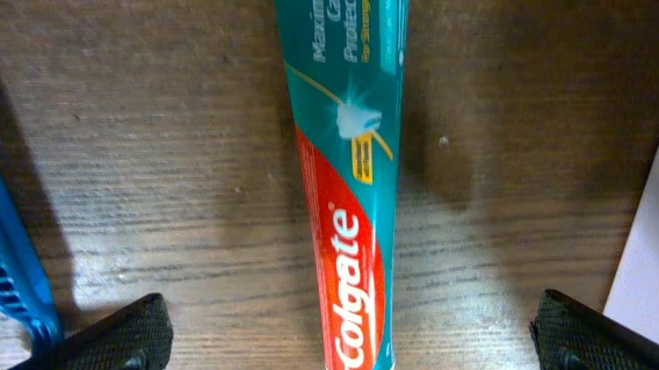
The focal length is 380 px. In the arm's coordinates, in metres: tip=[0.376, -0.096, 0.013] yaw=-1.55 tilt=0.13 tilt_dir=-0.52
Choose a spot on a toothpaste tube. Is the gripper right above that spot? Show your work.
Toothpaste tube: at (340, 6)
Going straight down, the gripper lands at: (352, 308)
Error right in the image ≈ -0.003 m
Error up in the image ≈ 0.071 m
Image right, in the arm's axes = (cos(yaw), sin(yaw)) = (cos(-1.55), sin(-1.55)) = (0.021, -1.000)
Image up, in the arm's axes = (-sin(yaw), cos(yaw)) = (1.000, 0.021)
Move = error right * image right + error up * image up = -0.003 * (0.021, -1.000) + 0.071 * (1.000, 0.021) = (0.071, 0.004) m
Goal = tip + move = (0.376, -0.096) + (0.071, 0.004) = (0.447, -0.092) m
Length of the move = sqrt(0.071^2 + 0.004^2) = 0.071 m
Lined up (within 0.02 m)? 0.071 >= 0.02, so no
